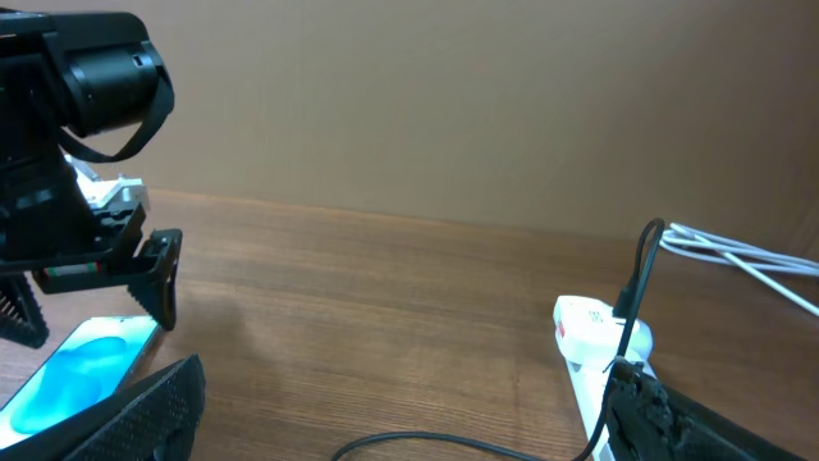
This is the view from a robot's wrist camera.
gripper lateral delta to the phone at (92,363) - 247 millimetres left
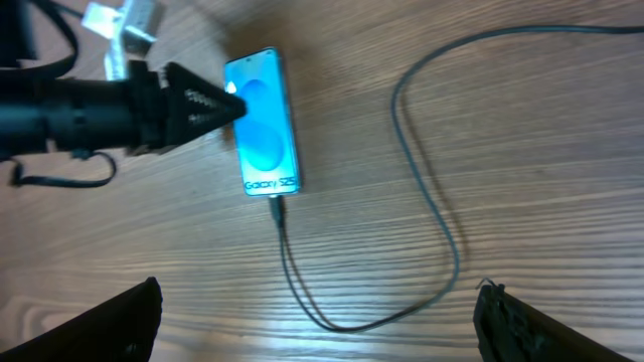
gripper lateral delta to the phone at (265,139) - 57 millimetres left
